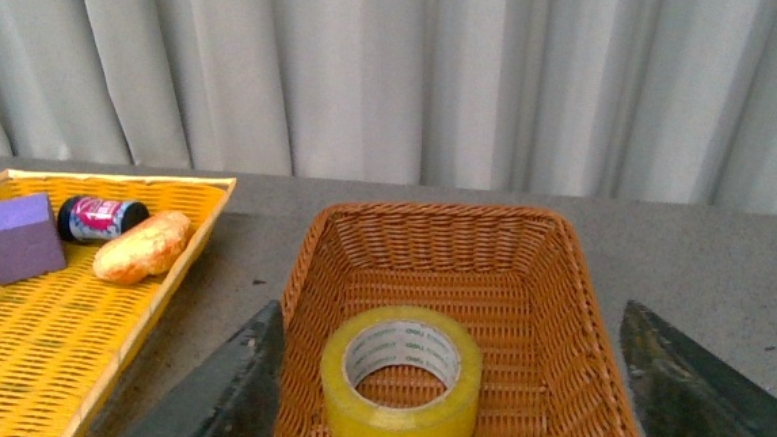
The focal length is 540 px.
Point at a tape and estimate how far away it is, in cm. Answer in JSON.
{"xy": [400, 428], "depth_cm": 32.9}
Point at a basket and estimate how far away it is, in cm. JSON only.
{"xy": [567, 396], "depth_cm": 38.0}
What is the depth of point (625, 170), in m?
0.71
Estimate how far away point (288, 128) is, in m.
0.71
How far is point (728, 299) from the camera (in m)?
0.51
